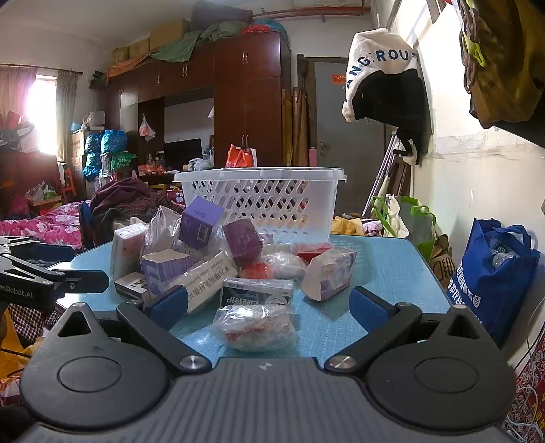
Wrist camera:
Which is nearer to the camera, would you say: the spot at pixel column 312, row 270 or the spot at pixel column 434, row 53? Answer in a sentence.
In this photo, of the spot at pixel column 312, row 270 and the spot at pixel column 434, row 53, the one closer to the camera is the spot at pixel column 312, row 270.
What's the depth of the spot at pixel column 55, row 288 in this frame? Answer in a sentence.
The z-distance from the camera to the spot at pixel column 55, row 288 is 132 mm.
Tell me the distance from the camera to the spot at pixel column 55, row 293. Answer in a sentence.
The spot at pixel column 55, row 293 is at a depth of 132 mm.
